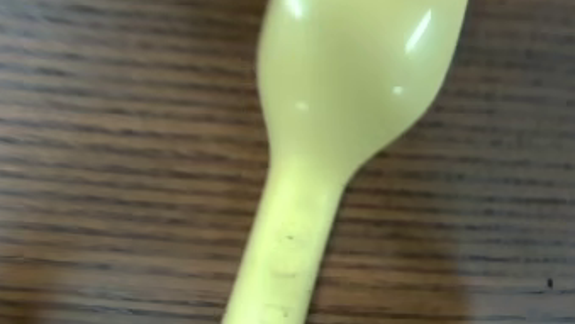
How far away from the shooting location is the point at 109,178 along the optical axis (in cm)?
8.9

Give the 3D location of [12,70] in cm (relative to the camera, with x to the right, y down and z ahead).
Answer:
(-4.3, -1.4, 8.3)

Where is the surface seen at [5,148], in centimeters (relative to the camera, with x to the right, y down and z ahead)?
(-4.6, -0.2, 8.6)

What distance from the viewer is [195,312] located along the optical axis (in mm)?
98

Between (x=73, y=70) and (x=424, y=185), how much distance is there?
6.0 cm

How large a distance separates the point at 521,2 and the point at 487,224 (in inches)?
1.44

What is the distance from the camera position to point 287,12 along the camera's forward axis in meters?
0.078

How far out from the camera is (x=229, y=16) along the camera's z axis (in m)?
0.084

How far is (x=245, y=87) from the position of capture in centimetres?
8.8

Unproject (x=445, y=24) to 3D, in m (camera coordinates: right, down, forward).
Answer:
(0.022, -0.019, 0.081)

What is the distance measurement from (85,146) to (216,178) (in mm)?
22

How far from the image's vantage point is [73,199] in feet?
0.294

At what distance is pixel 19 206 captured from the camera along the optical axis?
89mm

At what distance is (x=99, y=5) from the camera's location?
8.2 cm

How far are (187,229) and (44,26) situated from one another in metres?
0.039

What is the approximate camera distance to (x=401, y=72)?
0.081 m

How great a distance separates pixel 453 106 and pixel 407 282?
3.2 cm

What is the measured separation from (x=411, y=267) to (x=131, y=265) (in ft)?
0.163
